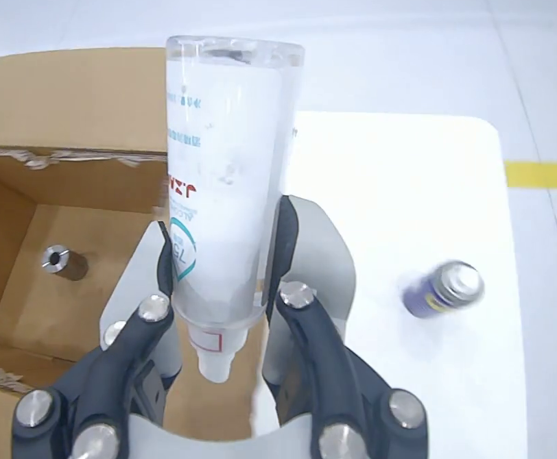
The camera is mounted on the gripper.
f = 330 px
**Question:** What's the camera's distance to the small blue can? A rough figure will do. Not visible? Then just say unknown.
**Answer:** About 31 cm

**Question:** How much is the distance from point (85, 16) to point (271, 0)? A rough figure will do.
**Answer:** About 99 cm

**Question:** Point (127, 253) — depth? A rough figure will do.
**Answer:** About 44 cm

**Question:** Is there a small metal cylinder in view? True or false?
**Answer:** True

